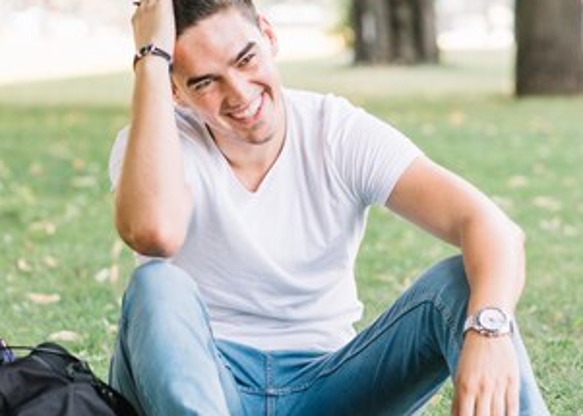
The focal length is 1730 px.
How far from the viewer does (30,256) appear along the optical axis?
852 cm

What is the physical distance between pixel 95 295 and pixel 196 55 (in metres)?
3.56

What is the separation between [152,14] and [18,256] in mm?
4634

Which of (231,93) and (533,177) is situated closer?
(231,93)

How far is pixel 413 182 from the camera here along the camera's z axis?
13.6 feet

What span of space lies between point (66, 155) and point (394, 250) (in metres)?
5.62

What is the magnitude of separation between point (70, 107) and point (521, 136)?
644 centimetres

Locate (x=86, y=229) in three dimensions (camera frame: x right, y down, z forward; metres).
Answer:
(-1.15, 0.12, 9.61)

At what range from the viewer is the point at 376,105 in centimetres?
1989

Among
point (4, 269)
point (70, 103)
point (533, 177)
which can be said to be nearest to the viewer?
point (4, 269)

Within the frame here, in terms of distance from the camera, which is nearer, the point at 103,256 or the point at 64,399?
the point at 64,399

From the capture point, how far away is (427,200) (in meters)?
4.11

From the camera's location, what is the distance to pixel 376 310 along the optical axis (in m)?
7.32

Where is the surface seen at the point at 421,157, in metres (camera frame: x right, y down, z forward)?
(0.31, -0.12, 4.19)

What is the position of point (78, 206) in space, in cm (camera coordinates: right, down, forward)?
(-131, -1, 1061)

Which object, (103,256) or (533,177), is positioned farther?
(533,177)

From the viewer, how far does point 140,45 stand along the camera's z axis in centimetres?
407

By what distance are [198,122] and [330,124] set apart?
332 mm

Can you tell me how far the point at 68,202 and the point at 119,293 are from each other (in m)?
3.35

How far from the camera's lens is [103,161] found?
530 inches

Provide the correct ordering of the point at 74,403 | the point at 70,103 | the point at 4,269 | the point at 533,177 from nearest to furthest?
the point at 74,403 < the point at 4,269 < the point at 533,177 < the point at 70,103

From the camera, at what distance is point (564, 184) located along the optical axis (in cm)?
1176

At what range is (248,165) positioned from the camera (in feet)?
13.8
